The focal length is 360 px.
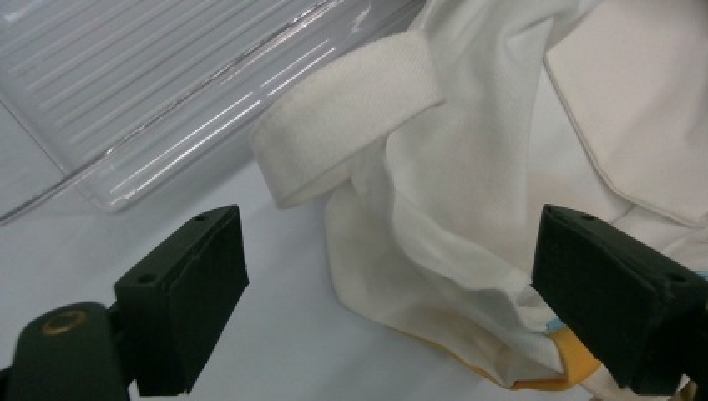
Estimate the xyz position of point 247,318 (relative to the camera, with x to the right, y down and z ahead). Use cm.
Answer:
(-5.9, 6.5, 20.1)

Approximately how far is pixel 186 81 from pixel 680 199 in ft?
0.968

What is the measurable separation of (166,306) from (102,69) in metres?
0.175

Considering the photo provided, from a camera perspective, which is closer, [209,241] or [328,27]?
[209,241]

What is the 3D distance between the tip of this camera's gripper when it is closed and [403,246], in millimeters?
43

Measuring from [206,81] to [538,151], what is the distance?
0.200 m

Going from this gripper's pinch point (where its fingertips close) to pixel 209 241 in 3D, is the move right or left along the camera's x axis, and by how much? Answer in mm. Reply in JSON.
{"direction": "left", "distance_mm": 42}

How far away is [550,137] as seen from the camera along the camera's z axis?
0.227 m

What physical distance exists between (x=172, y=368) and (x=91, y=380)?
0.73 inches

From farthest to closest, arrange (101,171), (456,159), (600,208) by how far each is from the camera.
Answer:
(600,208)
(101,171)
(456,159)

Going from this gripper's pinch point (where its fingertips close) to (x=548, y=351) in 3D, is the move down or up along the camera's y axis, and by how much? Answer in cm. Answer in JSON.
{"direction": "down", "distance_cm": 5.4}

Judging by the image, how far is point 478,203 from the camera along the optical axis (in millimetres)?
159

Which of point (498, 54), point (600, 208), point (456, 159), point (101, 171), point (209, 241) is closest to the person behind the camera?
point (209, 241)

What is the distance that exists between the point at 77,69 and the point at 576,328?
0.234 metres

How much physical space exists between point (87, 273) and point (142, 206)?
44mm

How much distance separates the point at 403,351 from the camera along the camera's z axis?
21.8 centimetres

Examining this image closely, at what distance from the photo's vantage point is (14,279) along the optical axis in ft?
0.589

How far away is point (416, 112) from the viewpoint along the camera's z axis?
9.6 centimetres

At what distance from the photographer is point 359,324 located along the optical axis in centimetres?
21.2

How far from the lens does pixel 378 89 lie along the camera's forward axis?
0.311 ft

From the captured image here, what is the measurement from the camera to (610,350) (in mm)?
72

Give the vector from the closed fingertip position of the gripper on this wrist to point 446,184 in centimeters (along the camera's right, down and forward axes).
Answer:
(3.2, -1.5, 5.0)

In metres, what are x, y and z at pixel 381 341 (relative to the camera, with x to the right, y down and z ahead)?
(0.016, 0.084, 0.215)

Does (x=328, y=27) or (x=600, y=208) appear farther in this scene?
(x=600, y=208)

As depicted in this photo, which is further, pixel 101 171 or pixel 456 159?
pixel 101 171

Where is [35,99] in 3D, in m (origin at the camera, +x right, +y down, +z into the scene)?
(-0.157, -0.050, 0.178)

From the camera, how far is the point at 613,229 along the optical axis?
8.2cm
